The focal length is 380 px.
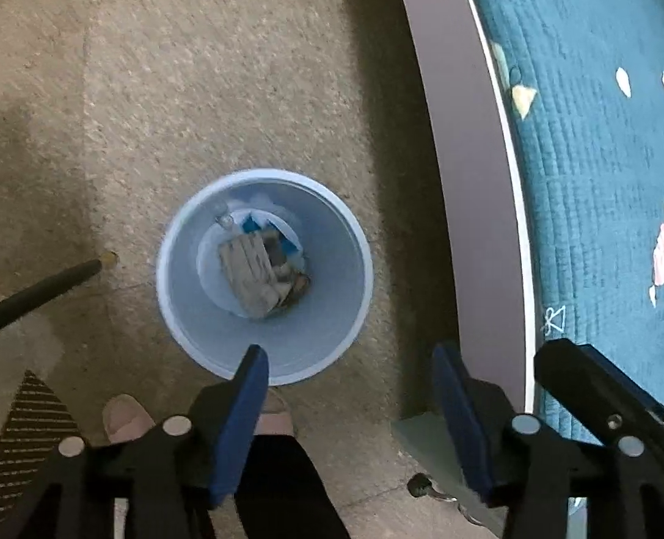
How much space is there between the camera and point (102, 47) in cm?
53.0

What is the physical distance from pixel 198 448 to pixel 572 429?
435mm

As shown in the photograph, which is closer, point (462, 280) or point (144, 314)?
point (462, 280)

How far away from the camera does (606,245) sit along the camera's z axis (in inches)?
13.22

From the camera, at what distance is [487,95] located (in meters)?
0.327

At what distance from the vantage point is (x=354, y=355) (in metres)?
0.729

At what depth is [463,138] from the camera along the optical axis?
1.258 ft

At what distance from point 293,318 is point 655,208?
0.584 m

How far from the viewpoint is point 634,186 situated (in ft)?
1.167

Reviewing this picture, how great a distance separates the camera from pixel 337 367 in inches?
28.40

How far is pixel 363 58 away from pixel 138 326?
678 mm

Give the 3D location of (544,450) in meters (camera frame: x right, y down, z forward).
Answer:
(0.045, 0.040, 0.065)

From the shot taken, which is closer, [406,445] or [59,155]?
[59,155]

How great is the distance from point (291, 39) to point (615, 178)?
2.024 ft

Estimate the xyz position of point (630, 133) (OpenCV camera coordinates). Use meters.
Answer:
(0.390, -0.176, 0.351)

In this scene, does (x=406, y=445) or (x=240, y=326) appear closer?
(x=240, y=326)

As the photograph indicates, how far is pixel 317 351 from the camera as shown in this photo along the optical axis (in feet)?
1.490

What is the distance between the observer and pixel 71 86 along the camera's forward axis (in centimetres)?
52.2

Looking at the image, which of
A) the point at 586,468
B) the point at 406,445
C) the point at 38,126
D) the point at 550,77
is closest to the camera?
the point at 586,468

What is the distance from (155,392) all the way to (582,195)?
73.3 centimetres

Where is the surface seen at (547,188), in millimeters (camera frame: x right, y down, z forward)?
(206, -77, 313)

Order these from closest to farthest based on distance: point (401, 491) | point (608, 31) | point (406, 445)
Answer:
point (608, 31)
point (406, 445)
point (401, 491)

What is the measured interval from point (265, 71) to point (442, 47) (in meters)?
0.380
